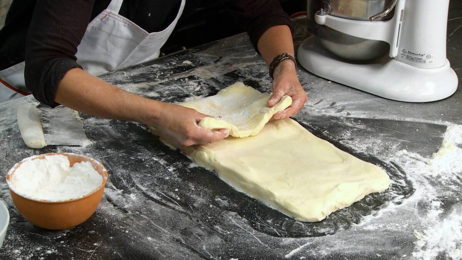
**Question:** I'd like to know the width of the terracotta bowl near (60,208). (Unit: m)
**Answer:** About 0.14m.

**Question:** What would you say the width of the rolled dough rectangle near (280,158) is? (Unit: m)
**Answer:** About 0.19m.

**Question:** how long the mixer base in real life
(Unit: m)
**Answer:** About 0.35m.

**Question:** depth from camera for the white flour in bowl near (54,178)
(Unit: m)
**Answer:** About 1.20m.

**Question:** What would a ruler say the white flour in bowl near (54,178) is, lengthwise? (Unit: m)
**Answer:** About 0.15m.

